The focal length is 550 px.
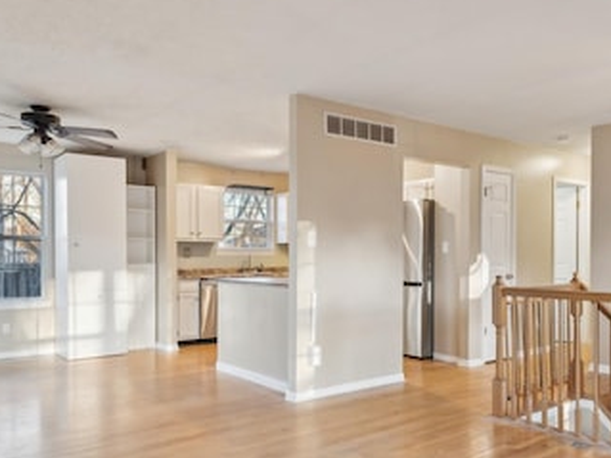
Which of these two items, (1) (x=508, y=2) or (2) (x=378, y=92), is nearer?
(1) (x=508, y=2)

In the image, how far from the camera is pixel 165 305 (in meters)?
7.62

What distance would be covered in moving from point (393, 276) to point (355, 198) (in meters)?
0.86

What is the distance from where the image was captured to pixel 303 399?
15.1ft

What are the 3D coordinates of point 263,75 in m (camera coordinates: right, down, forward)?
(-0.28, -1.13, 4.27)

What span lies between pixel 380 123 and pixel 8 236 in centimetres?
488

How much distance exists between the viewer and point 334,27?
3.30m

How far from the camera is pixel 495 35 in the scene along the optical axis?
3.26 metres

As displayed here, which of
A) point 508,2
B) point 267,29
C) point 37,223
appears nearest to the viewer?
point 508,2

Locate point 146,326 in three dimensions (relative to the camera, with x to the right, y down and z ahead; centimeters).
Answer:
(-205, 131, 767)

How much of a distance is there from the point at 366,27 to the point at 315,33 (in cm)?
32

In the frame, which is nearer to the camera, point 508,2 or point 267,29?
point 508,2

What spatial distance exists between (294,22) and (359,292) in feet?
8.25

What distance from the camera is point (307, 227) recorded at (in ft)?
15.3

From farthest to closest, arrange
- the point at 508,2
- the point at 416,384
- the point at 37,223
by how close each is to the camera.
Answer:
1. the point at 37,223
2. the point at 416,384
3. the point at 508,2

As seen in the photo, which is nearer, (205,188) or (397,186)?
(397,186)

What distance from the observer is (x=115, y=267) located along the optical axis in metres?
7.21

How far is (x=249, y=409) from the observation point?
4.49 m

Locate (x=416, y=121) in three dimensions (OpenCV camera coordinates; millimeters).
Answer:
(1122, -1058, 5420)

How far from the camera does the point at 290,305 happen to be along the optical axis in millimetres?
4713

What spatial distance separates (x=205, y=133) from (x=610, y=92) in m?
4.16

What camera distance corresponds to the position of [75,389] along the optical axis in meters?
5.37

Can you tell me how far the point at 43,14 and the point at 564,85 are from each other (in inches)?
138
